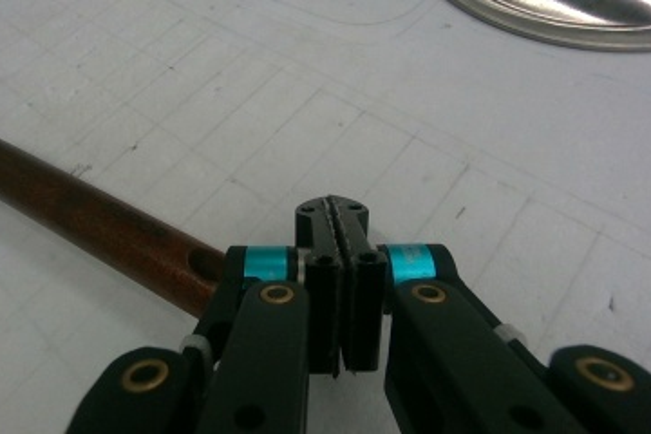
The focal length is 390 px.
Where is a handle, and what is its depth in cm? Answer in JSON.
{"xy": [75, 221], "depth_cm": 11.2}
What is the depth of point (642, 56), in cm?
13.5
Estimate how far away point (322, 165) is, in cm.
12.8
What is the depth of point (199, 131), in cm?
14.1
